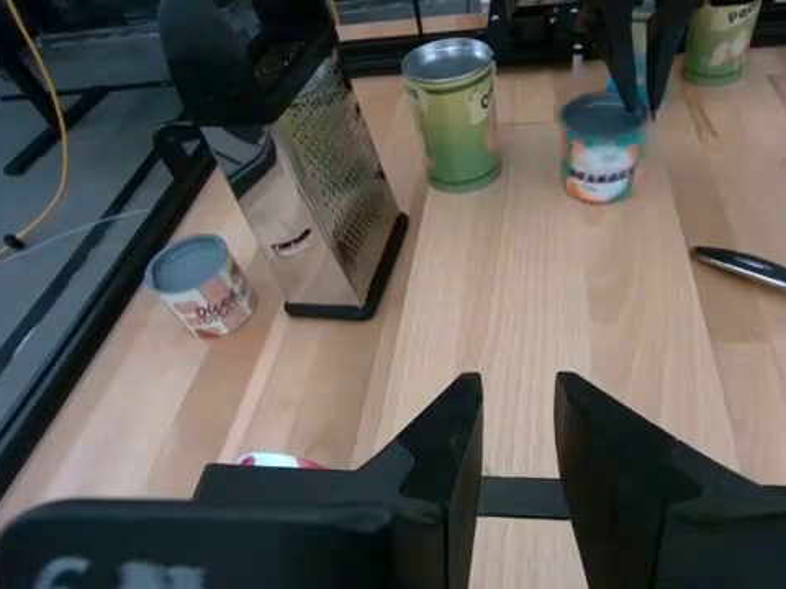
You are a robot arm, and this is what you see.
Question: If you kept only the pixel columns with index below width / 2, would the grater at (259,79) still be visible?
1. no
2. yes
Answer: 2. yes

Question: Is a rightward sweep from the image centre the one that risks meeting the grater?
1. yes
2. no
Answer: 2. no

